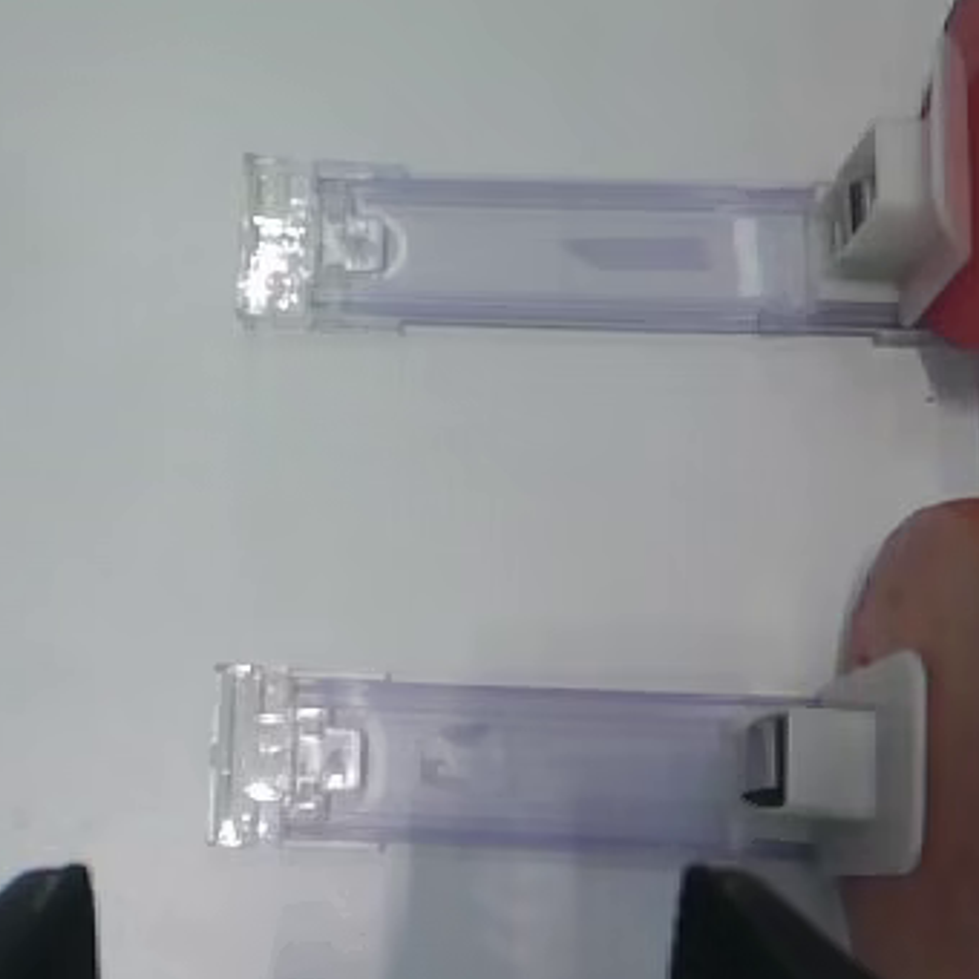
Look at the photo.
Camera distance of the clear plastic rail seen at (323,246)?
0.318 m.

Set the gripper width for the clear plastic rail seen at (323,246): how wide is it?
0.034 m.

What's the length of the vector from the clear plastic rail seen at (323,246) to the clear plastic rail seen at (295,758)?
0.115 m.

